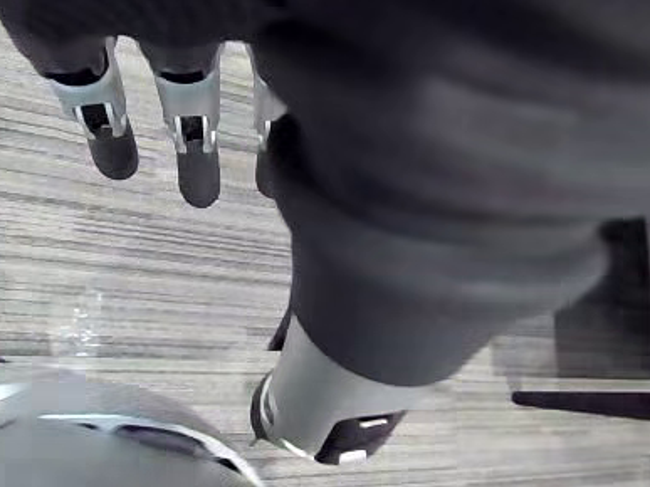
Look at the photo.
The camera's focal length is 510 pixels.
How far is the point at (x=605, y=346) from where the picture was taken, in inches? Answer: 37.9 in
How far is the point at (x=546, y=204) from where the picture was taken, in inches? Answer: 3.2 in
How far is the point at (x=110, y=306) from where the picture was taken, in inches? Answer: 20.9 in
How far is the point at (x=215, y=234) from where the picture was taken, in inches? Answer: 24.1 in
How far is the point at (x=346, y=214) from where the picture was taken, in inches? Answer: 3.2 in
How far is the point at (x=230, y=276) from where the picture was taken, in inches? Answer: 24.2 in
